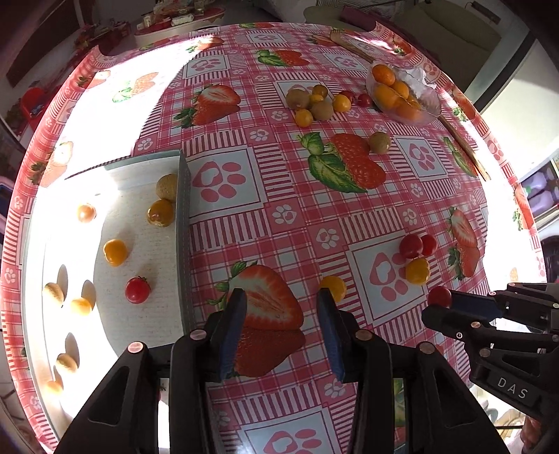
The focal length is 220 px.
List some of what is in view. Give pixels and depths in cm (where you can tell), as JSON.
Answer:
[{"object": "lone kiwi", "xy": [380, 142], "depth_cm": 19.5}, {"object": "white tray", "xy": [147, 182], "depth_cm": 16.9}, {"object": "yellow tomato", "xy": [334, 288]}]

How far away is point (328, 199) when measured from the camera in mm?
188

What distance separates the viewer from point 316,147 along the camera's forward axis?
206mm

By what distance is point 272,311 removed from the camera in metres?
0.154

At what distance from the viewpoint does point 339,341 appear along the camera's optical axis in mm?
73

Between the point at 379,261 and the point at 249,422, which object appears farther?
the point at 379,261

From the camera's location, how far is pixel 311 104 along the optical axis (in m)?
0.211

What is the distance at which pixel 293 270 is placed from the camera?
165mm

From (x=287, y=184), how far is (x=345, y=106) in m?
0.136

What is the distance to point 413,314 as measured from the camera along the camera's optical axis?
163mm

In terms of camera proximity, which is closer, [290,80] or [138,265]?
[138,265]

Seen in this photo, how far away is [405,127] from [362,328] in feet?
0.888

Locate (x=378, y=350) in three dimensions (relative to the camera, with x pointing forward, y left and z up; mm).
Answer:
(64, -34, -40)

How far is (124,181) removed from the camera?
161mm

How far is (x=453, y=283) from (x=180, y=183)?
279mm

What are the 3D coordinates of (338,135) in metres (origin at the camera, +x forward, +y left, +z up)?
(0.216, -0.063, 0.115)

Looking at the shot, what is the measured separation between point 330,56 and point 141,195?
0.402 metres

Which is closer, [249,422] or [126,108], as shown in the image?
[249,422]
